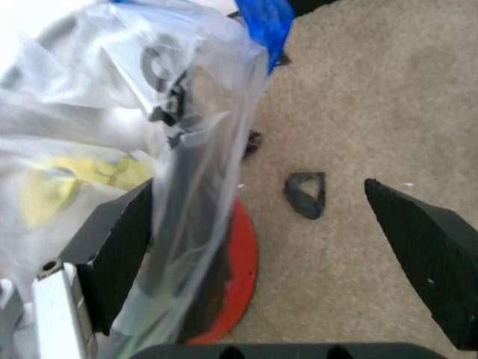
1. Now determine: the bag at x=112, y=112 or the small dark scrap at x=305, y=194, which is farther from the camera?
the small dark scrap
2. Tell me the width of the small dark scrap at x=305, y=194 in the real world. Roughly is fine.
6 cm
3. How far is the small dark scrap at x=305, y=194 located from the bag at x=112, y=112? Roughly is fine.
30 cm
